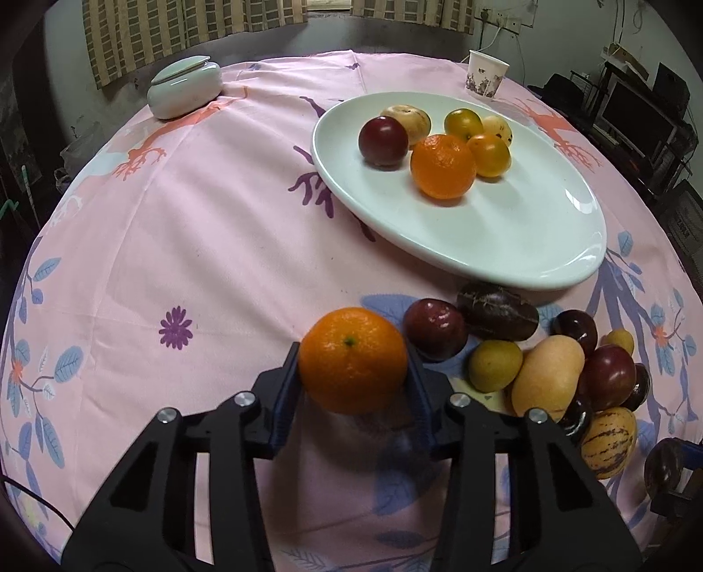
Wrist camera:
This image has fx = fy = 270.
A list sorted from nearest to farthest from the camera puts the orange at <352, 358> before the paper cup. Is that order correct or wrong?
=> correct
Measuring horizontal pixel position from the image's left edge, is the paper cup nearer to that edge than the orange at <352, 358>?
=> no
Would the paper cup be cut away before the middle if you cropped the photo bit by bit from its right side?
=> yes
Suppose the wrist-camera picture is spun 180 degrees. Of the orange at <352, 358> or the paper cup, which ends up closer to the image's bottom?
=> the paper cup
